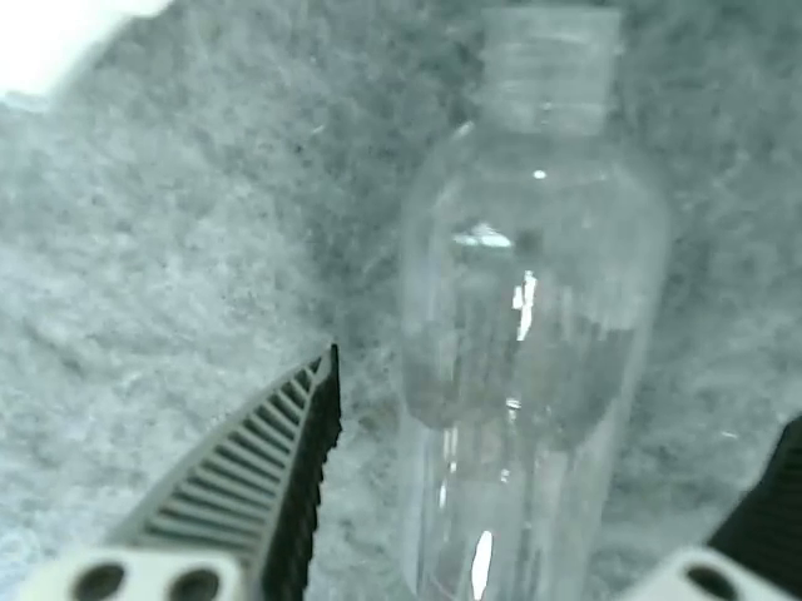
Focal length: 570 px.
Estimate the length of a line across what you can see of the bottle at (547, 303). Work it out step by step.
Actual size ≈ 6.0 cm
Edges: (401, 302), (655, 305)
Size in the image = √((655 - 401)² + (305 - 302)²) = 254 px
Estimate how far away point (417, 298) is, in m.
0.12
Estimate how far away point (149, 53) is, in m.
0.10
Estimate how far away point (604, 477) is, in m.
0.15
